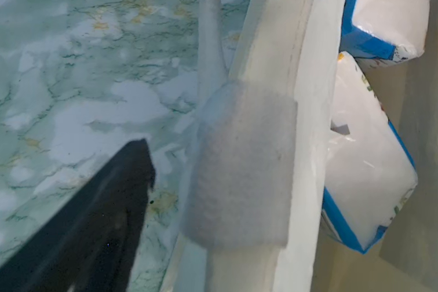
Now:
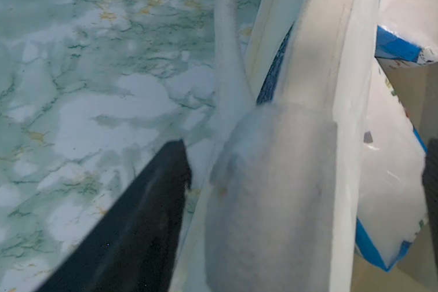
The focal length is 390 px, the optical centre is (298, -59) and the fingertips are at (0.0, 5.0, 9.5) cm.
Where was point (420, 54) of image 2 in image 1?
[395, 51]
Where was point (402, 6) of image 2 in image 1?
[377, 7]
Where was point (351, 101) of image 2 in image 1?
[314, 85]
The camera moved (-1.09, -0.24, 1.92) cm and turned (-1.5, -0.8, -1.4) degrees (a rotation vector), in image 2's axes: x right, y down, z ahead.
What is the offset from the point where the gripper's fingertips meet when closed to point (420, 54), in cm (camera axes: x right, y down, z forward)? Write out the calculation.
Same point in image 1: (395, 51)
Lens distortion: small
Corrected for the turn = (395, 51) rotated by (1.5, 0.8, 1.4) degrees = (398, 43)
Parallax in x = 398 - 420 = -22 px
Pixels from centre = 398 - 298 = 100 px
Depth = (focal length × move right - pixels from centre × move ahead) / parallax = (390 × (-1.09) - 100 × 1.92) / (-22) = (-425.1 - 192) / (-22) = -617.1 / (-22) = 28.1 cm
Right of the camera ≈ 8.7 cm
Down from the camera ≈ 7.6 cm
From the fingertips = (right, down, depth) - fingertips = (8.7, 7.6, 28.1) - (0.0, 5.0, 9.5) = (8.7, 2.6, 18.6) cm
Between the fingers? no
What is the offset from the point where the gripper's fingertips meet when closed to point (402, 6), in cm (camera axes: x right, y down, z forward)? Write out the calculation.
Same point in image 1: (377, 7)
Lens distortion: small
Corrected for the turn = (377, 7) rotated by (1.5, 0.8, 1.4) degrees = (381, -1)
Parallax in x = 381 - 402 = -21 px
Pixels from centre = 381 - 298 = 83 px
Depth = (focal length × move right - pixels from centre × move ahead) / parallax = (390 × (-1.09) - 83 × 1.92) / (-21) = (-425.1 - 159.36) / (-21) = -584.46 / (-21) = 27.8 cm
Right of the camera ≈ 7.4 cm
Down from the camera ≈ 4.4 cm
From the fingertips = (right, down, depth) - fingertips = (7.4, 4.4, 27.8) - (0.0, 5.0, 9.5) = (7.4, -0.6, 18.3) cm
Between the fingers? no
